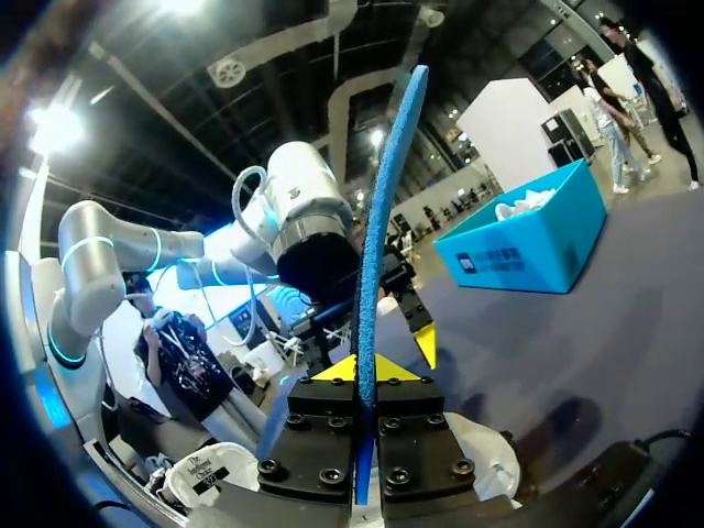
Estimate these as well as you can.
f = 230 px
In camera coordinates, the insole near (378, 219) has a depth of 0.08 meters.
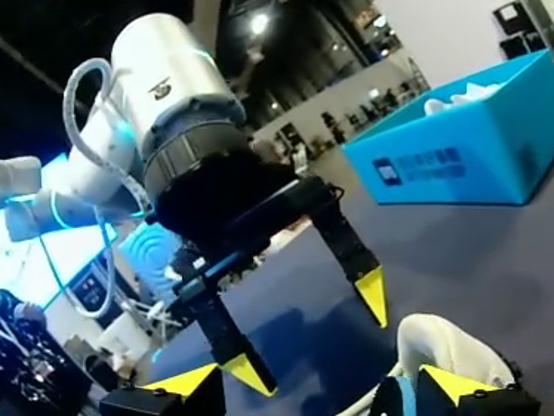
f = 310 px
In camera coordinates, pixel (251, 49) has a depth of 6.98 meters.
